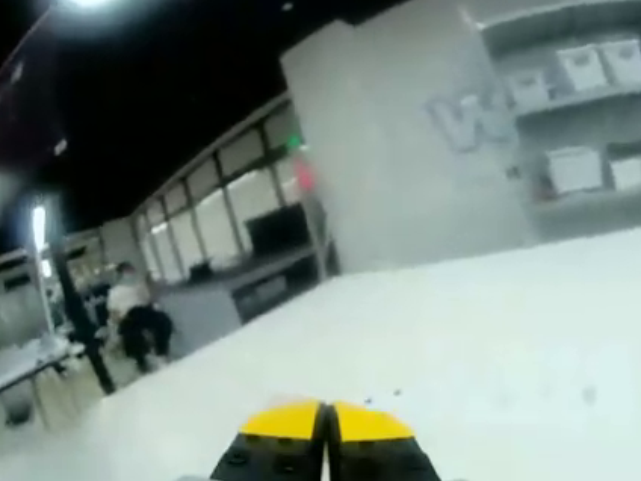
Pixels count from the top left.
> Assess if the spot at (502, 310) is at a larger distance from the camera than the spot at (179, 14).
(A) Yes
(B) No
(B)
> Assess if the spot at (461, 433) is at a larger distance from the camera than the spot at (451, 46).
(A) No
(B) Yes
(A)
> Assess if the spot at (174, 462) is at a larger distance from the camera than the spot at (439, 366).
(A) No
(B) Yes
(A)
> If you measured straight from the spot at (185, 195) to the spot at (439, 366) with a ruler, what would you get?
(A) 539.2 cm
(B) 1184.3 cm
(A)
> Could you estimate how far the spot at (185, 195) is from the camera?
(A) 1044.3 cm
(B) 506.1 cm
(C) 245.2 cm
(B)
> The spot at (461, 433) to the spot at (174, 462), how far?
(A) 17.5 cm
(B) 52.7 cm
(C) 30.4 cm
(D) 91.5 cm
(C)
